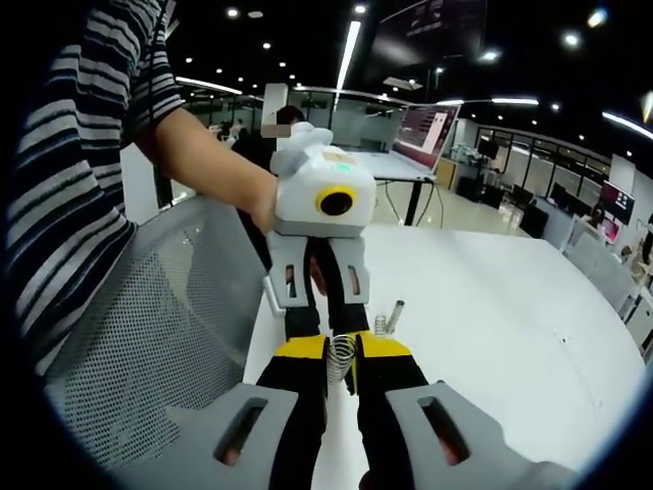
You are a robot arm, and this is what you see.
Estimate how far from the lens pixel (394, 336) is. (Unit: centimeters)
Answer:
Looks like 27.8 cm.
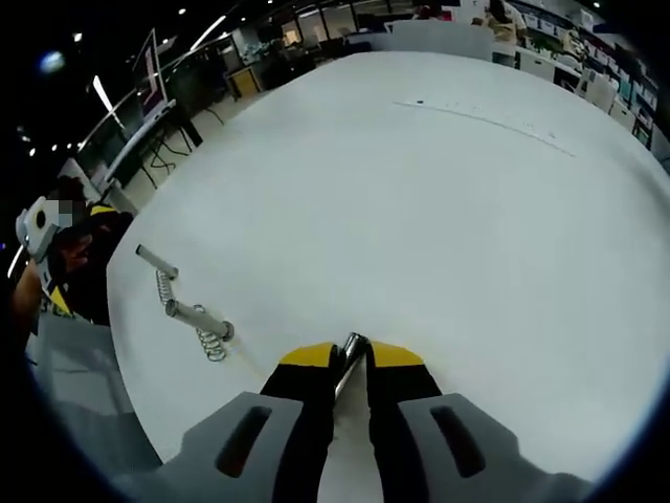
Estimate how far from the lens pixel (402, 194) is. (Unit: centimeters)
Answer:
Looks like 17.8 cm.
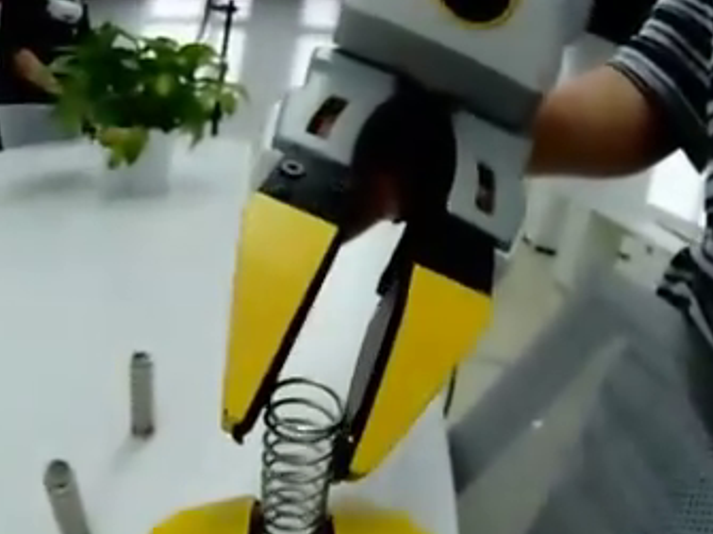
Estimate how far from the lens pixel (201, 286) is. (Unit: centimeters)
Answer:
Looks like 46.4 cm.
